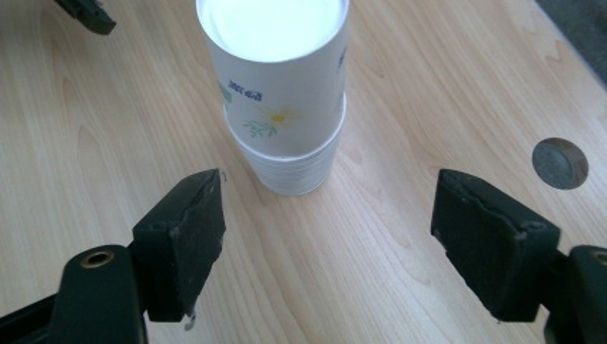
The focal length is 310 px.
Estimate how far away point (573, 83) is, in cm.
30.0
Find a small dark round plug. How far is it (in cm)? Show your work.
Location: (560, 162)
Opposite edges: (533, 164), (587, 164)
Size in the image = 587 - 533 = 54 px
Physical size ~ 4.8 cm
Depth = focal length * physical size / size in the image = 310 * 4.8 / 54 = 27.6 cm
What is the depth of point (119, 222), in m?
0.27
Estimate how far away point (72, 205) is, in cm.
27.5
